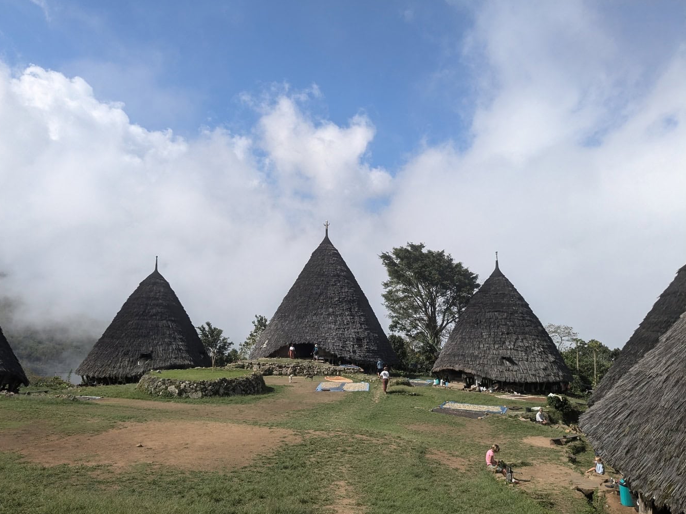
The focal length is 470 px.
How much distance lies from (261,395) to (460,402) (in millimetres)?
8017

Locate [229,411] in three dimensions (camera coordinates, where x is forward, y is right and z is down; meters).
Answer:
(15.38, -3.73, 5.12)

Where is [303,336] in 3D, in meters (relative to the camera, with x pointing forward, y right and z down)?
(27.34, -2.32, 4.70)

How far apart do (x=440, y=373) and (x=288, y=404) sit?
11.7 meters

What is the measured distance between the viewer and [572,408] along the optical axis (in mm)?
17417

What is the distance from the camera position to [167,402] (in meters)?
16.8

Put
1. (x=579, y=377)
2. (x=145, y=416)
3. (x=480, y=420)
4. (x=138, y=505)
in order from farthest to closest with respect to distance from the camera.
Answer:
(x=579, y=377)
(x=480, y=420)
(x=145, y=416)
(x=138, y=505)

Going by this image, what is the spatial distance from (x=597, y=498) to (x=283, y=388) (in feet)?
44.8

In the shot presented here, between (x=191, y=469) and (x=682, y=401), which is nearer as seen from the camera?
(x=682, y=401)

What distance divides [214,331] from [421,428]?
83.5ft

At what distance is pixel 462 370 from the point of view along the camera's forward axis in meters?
23.9

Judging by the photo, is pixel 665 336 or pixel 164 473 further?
pixel 665 336

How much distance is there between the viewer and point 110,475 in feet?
26.6

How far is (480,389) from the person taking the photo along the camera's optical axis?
74.5 ft

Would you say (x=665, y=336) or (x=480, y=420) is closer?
(x=665, y=336)

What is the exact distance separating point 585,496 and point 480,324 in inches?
653

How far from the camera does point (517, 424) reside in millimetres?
15538

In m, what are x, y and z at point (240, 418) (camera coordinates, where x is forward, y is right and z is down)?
(14.16, -3.10, 4.93)

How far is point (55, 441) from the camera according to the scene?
392 inches

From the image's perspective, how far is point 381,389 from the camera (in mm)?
20422

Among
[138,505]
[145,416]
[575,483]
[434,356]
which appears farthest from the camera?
[434,356]

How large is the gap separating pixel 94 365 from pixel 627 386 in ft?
81.1

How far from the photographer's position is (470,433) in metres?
14.1
